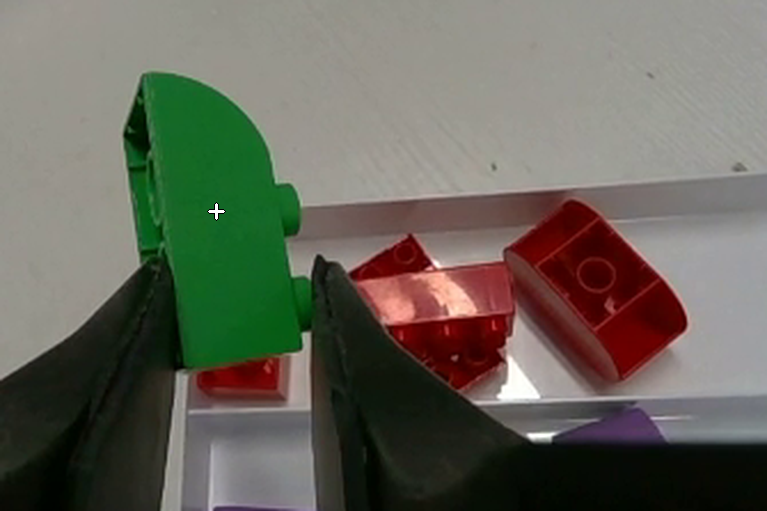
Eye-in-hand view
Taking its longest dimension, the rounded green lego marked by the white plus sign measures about 1.8 inches.
